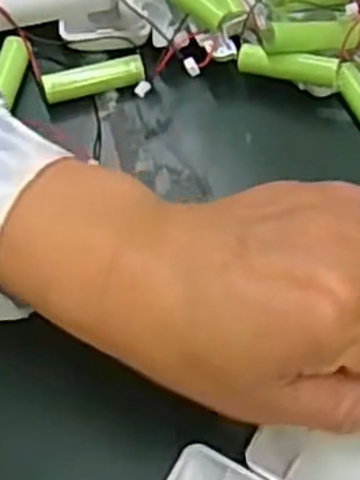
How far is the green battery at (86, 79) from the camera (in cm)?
40.2
